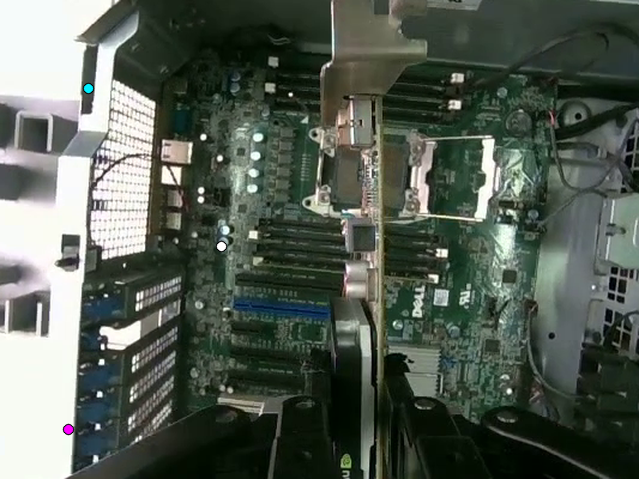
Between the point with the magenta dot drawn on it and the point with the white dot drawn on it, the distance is 17.4cm.
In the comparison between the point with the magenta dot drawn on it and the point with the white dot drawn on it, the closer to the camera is the point with the magenta dot drawn on it.
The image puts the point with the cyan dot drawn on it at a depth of 25.5cm.
